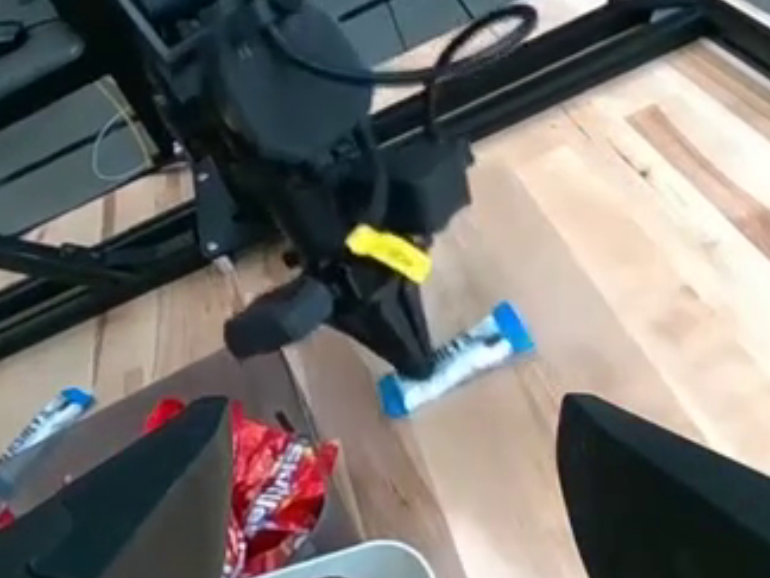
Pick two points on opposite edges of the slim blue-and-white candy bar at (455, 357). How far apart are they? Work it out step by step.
True span ≈ 9.3 cm
Endpoints: (382, 397), (520, 323)
Span in the image = √((520 - 382)² + (397 - 323)²) = 157 px
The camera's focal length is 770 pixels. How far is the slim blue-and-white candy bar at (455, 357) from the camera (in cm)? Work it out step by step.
Distance = focal length · true span / span in the image = 770 · 9.3 / 157 = 45.6 cm
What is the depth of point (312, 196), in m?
0.39
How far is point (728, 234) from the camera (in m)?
0.46
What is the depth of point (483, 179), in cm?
57.9
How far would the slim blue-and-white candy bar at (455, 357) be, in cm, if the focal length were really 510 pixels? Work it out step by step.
Distance = focal length · true span / span in the image = 510 · 9.3 / 157 = 30.2 cm
